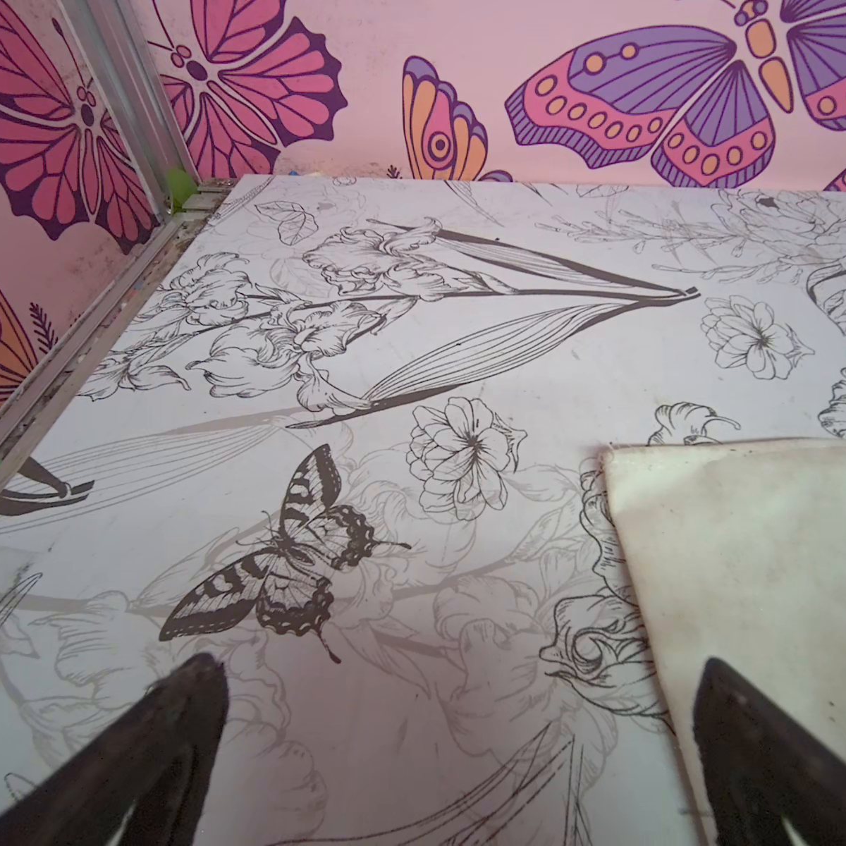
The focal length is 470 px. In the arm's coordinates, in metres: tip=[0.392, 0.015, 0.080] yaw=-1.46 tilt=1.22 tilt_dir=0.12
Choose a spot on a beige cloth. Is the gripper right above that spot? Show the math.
Beige cloth: pixel (803, 571)
Spot straight below the gripper: (462, 754)
Offset right in the picture ≈ 0.124 m
Offset up in the picture ≈ 0.051 m
Picture right, in the arm's axes = (cos(yaw), sin(yaw)) = (cos(-1.46), sin(-1.46)) = (0.111, -0.994)
Picture up, in the arm's axes = (-sin(yaw), cos(yaw)) = (0.994, 0.111)
Move = offset right * picture right + offset up * picture up = 0.124 * (0.111, -0.994) + 0.051 * (0.994, 0.111) = (0.064, -0.118) m
Goal = tip + move = (0.392, 0.015) + (0.064, -0.118) = (0.456, -0.103) m
Length of the move = sqrt(0.064^2 + (-0.118)^2) = 0.134 m
Lined up (within 0.02 m)? 0.134 >= 0.02, so no
